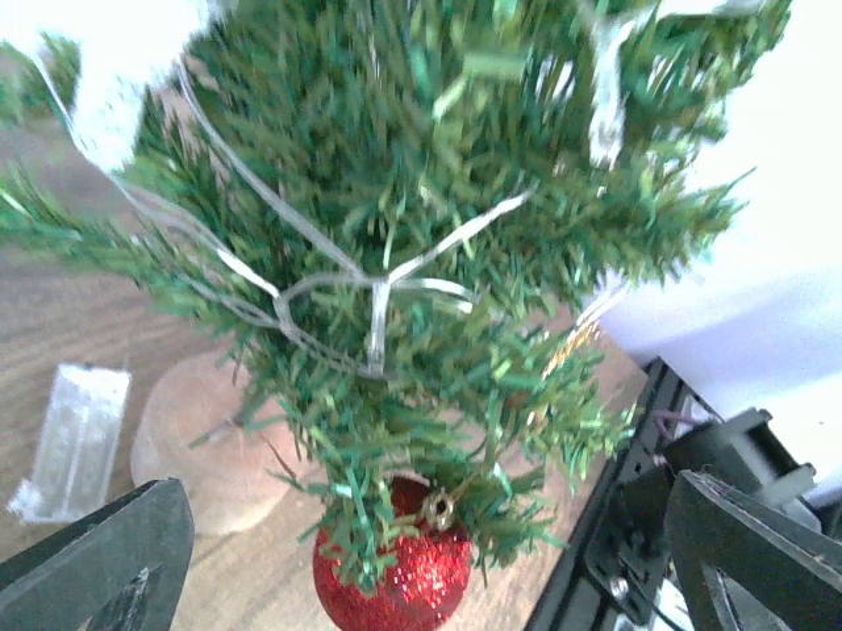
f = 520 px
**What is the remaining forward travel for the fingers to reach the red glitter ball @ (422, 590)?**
Approx. 0.9 in.

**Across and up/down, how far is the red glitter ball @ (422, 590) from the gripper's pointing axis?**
Left by 0.1 in / down by 2.1 in.

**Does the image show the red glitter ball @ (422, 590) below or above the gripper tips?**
Below.

